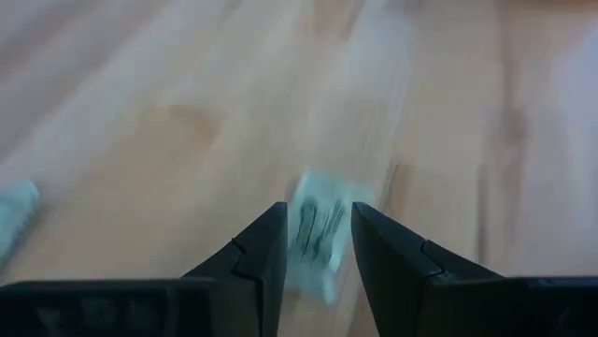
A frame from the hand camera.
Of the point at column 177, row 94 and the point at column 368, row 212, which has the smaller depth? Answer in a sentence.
The point at column 368, row 212 is nearer.
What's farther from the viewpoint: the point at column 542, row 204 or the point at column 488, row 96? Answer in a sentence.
It would be the point at column 488, row 96.
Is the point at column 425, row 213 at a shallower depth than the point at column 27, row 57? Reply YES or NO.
YES
